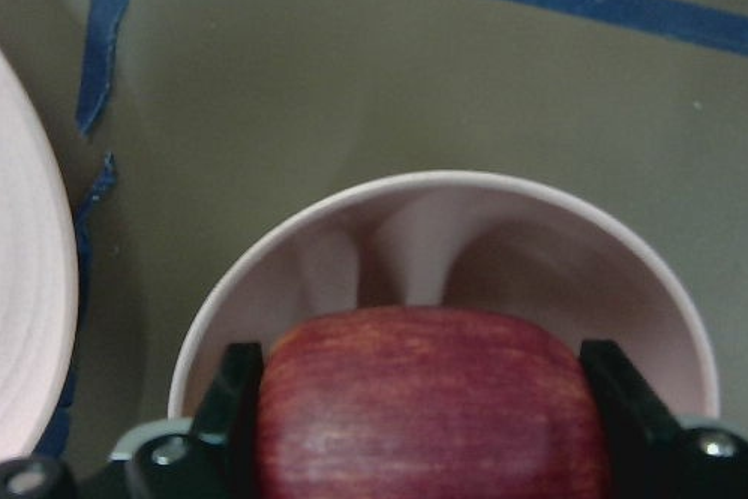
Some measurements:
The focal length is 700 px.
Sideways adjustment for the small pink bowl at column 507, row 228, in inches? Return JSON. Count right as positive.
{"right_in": 1}
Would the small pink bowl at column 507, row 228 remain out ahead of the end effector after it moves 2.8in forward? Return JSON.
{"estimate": false}
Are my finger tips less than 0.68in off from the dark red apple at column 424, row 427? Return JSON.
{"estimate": false}
